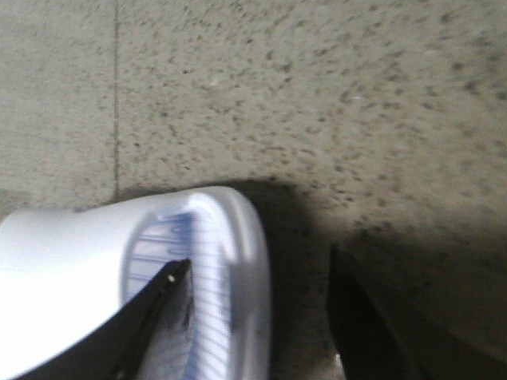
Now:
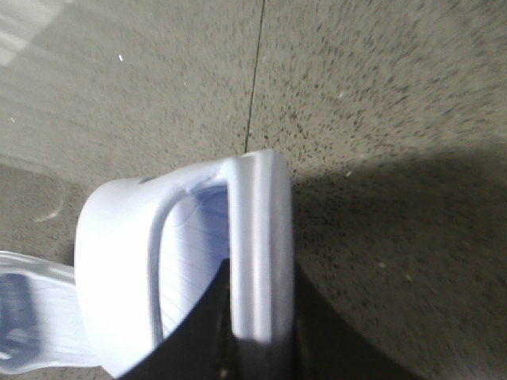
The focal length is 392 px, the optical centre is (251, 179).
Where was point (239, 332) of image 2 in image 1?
moved
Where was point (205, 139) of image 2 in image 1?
[69, 146]
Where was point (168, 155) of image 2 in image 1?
[32, 170]
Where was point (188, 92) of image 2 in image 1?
[46, 85]
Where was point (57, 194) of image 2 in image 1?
out of view
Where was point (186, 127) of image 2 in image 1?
[47, 132]
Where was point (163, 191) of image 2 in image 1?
moved
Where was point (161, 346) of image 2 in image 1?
on the gripper
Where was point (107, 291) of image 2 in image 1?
out of view
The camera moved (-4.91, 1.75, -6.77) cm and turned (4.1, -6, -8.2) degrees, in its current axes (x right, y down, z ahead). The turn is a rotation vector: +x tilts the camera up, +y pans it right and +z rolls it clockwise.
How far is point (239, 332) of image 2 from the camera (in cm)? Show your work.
In image 1: it moved, so can't triangulate
Estimated depth ~ 8.4 cm
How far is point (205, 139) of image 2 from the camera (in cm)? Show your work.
In image 1: (69, 146)
Lens distortion: small
Corrected for the turn = (69, 146) rotated by (-4.1, 6, 8.2) degrees = (122, 153)
Parallax in x = 122 - 205 = -83 px
Pixels from centre = 122 - 251 = -129 px
Depth = (focal length * move right - pixels from centre * move ahead) / parallax = (392 * (-4.91) - (-129) * (-6.77)) / (-83) = (-1924.72 - 873.33) / (-83) = -2798.05 / (-83) = 33.7 cm
